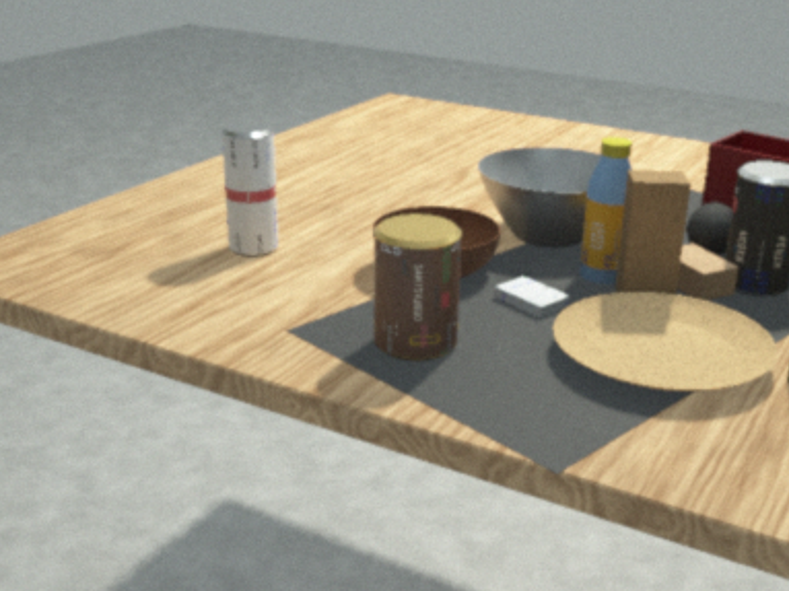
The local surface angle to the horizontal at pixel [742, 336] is 27°.
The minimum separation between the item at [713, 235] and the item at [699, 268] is 0.032 meters.
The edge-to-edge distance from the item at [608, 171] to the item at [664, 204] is 0.011 meters.
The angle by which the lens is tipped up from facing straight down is 66°.
